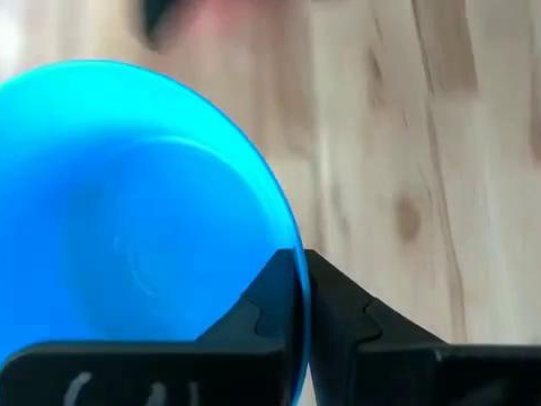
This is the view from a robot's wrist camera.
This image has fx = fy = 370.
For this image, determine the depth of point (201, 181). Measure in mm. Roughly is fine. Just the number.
137
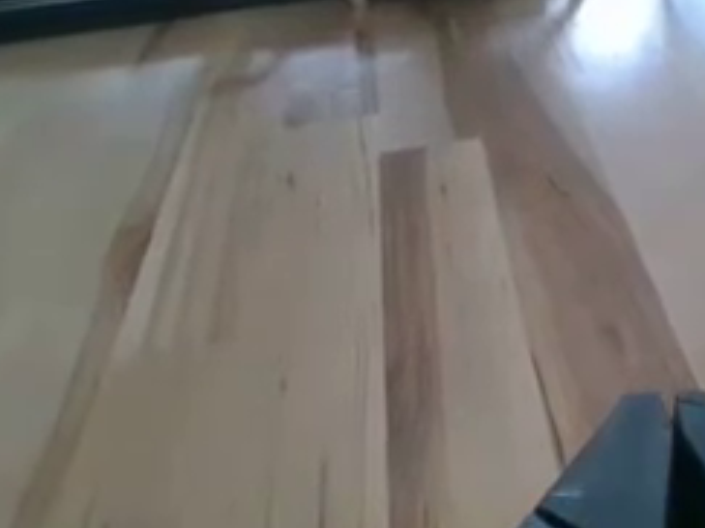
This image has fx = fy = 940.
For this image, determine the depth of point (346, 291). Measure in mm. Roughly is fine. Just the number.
337
